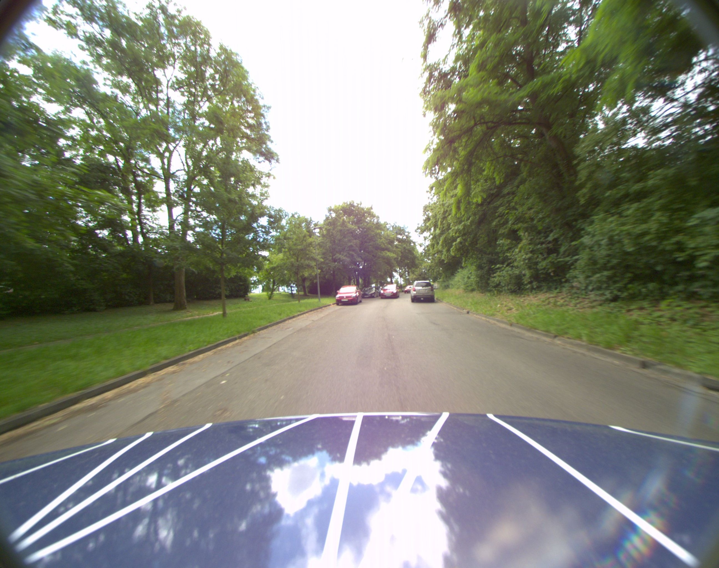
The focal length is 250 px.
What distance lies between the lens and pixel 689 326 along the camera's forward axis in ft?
15.7

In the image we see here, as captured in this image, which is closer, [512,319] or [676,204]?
[676,204]

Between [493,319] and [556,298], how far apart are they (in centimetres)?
218

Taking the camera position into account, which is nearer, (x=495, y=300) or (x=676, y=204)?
(x=676, y=204)

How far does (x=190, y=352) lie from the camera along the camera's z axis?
6040 mm

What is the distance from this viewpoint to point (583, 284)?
7.72m

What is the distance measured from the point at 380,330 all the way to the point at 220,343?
4960 mm

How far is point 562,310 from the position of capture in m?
7.95

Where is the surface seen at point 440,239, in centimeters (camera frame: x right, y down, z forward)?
(645, -383, 2044)

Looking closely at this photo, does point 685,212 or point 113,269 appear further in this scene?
point 113,269

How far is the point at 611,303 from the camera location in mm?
6661

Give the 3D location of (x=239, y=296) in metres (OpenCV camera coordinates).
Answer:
(-13.01, 1.09, 27.12)

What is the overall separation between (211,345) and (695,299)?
11.1 meters

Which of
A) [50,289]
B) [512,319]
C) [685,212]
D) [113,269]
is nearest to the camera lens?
[685,212]

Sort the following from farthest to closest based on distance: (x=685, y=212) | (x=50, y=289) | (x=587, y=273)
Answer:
(x=50, y=289) → (x=587, y=273) → (x=685, y=212)

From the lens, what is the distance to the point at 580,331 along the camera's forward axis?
19.5 feet

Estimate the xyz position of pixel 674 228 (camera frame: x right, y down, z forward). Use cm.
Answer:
(615, -115, 495)

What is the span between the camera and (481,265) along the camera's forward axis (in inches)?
628

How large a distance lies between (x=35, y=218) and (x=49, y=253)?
922 cm

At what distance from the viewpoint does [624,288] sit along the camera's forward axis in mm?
6338

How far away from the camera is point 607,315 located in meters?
6.21

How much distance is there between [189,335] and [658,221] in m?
11.8

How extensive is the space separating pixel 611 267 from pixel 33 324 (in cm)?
2061
